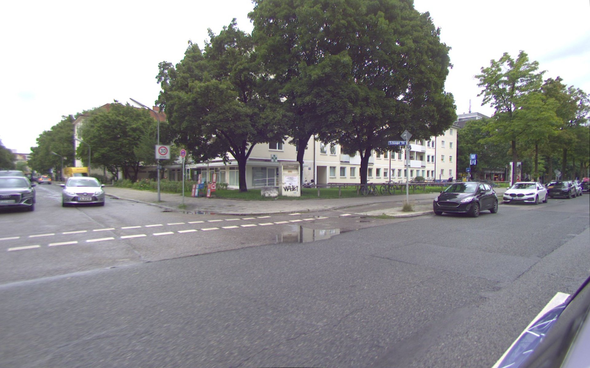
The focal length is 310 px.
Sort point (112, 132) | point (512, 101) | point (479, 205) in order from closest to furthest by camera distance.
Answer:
point (479, 205) < point (512, 101) < point (112, 132)

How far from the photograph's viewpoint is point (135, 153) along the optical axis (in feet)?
126

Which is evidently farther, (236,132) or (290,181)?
(290,181)

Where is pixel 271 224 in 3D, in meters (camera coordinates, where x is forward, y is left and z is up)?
(10.55, 0.68, -1.45)

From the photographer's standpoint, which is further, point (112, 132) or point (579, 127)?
point (112, 132)

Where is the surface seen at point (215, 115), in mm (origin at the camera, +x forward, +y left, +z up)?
(16283, 4037, 3362)

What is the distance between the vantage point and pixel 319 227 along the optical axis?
9.78 metres

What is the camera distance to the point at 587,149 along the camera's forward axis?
38.2 m

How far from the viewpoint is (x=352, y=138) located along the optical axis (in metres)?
26.1

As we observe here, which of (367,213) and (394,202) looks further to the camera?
(394,202)

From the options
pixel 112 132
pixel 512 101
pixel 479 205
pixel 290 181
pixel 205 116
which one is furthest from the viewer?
pixel 112 132

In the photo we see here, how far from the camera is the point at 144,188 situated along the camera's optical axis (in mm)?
32190

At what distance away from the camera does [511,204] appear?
18.9 m

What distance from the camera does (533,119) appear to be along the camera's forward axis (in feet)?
78.7

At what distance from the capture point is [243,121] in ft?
55.2

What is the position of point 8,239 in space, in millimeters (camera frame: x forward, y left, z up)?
(7365, 6831, -1369)

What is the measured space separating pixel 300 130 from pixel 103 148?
114ft

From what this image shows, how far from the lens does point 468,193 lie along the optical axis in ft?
41.9

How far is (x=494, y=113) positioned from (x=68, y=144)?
84.5 meters

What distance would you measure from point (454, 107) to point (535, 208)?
7.57 metres

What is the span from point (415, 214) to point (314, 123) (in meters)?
7.58

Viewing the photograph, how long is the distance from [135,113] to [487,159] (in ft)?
245

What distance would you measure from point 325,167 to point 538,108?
22.6 metres
